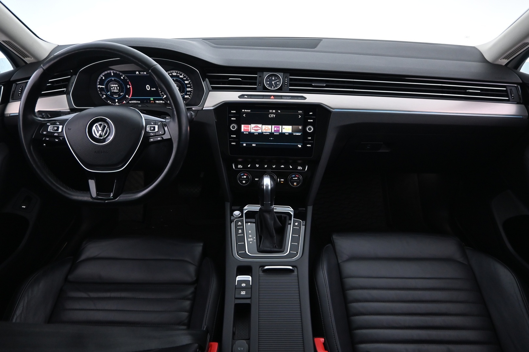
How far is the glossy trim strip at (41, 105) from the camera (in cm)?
92.2
